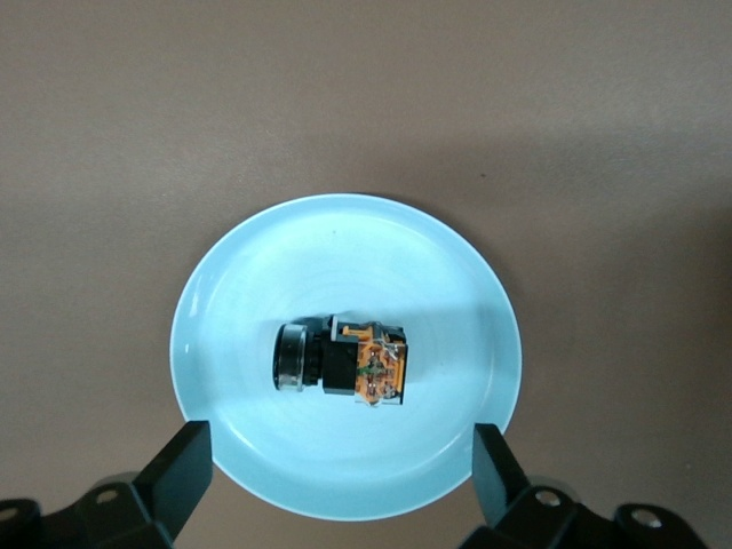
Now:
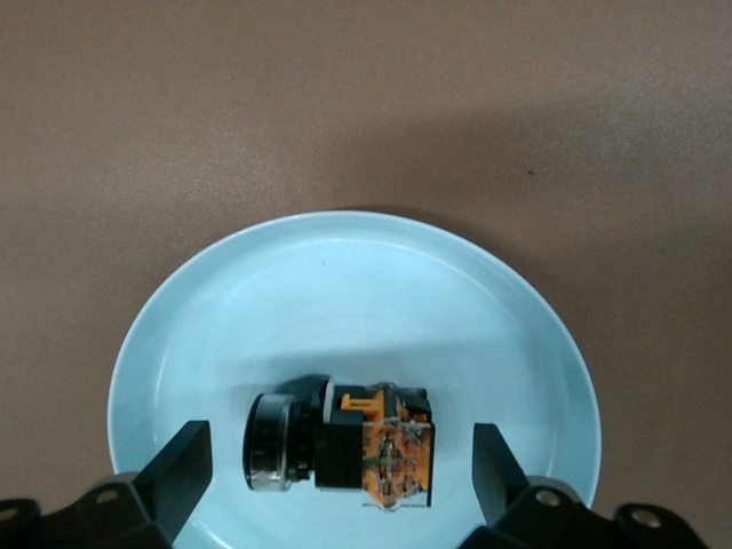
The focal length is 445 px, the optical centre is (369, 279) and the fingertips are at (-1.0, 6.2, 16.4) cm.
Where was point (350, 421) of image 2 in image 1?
[349, 340]
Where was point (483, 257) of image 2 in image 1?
[448, 234]
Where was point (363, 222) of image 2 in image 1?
[363, 203]
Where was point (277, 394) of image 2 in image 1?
[296, 324]
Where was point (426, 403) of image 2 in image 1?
[402, 334]
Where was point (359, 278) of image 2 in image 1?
[359, 244]
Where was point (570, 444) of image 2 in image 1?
[500, 371]
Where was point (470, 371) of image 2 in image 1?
[435, 316]
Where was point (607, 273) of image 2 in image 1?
[535, 250]
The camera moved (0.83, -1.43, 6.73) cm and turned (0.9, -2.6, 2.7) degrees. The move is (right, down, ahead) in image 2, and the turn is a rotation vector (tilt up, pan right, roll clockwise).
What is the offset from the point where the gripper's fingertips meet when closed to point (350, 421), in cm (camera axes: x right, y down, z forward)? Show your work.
In image 1: (349, 340)
Lens distortion: small
With the camera's turn undone = (349, 340) rotated by (-0.9, 2.6, -2.7) degrees = (372, 347)
Parallax in y = 347 - 421 = -74 px
Pixels from centre = 347 - 279 = 68 px
Depth = (focal length * move down - pixels from centre * move ahead) / parallax = (445 * (-1.43) - 68 * 6.73) / (-74) = (-636.35 - 457.64) / (-74) = -1093.99 / (-74) = 14.8 cm
Right of the camera = (x - centre x) * depth / focal length = (350 - 369) * 14.8 / 445 = -0.6 cm
Down from the camera = (y - centre y) * depth / focal length = (421 - 279) * 14.8 / 445 = 4.7 cm
From the fingertips = (right, down, depth) - fingertips = (-0.6, 4.7, 14.8) - (-1.0, 6.2, 16.4) = (0.4, -1.5, -1.6) cm
Is that point where the fingertips would close? maybe
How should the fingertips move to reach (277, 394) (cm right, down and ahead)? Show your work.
In image 1: (296, 324)
Lens distortion: small
With the camera's turn undone = (296, 324) rotated by (-0.9, 2.6, -2.7) degrees = (319, 334)
Parallax in y = 334 - 394 = -60 px
Pixels from centre = 334 - 279 = 55 px
Depth = (focal length * move down - pixels from centre * move ahead) / parallax = (445 * (-1.43) - 55 * 6.73) / (-60) = (-636.35 - 370.15) / (-60) = -1006.5 / (-60) = 16.8 cm
Right of the camera = (x - centre x) * depth / focal length = (277 - 369) * 16.8 / 445 = -3.5 cm
Down from the camera = (y - centre y) * depth / focal length = (394 - 279) * 16.8 / 445 = 4.3 cm
From the fingertips = (right, down, depth) - fingertips = (-3.5, 4.3, 16.8) - (-1.0, 6.2, 16.4) = (-2.5, -1.9, 0.4) cm
Is that point where the fingertips would close? no
